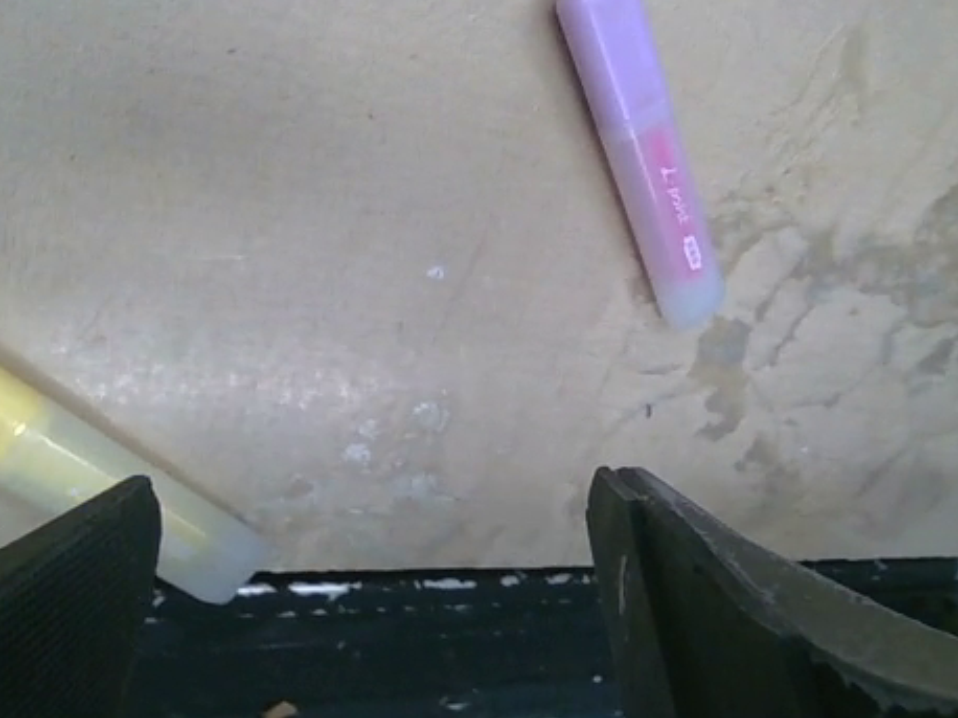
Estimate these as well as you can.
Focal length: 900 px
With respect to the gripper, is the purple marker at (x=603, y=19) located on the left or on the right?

Right, no doubt.

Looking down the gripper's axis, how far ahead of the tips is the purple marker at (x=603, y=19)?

About 145 millimetres along the axis.

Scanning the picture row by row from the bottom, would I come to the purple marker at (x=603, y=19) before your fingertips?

No.

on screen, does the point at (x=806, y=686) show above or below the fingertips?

In the picture, the point at (x=806, y=686) is below the fingertips.

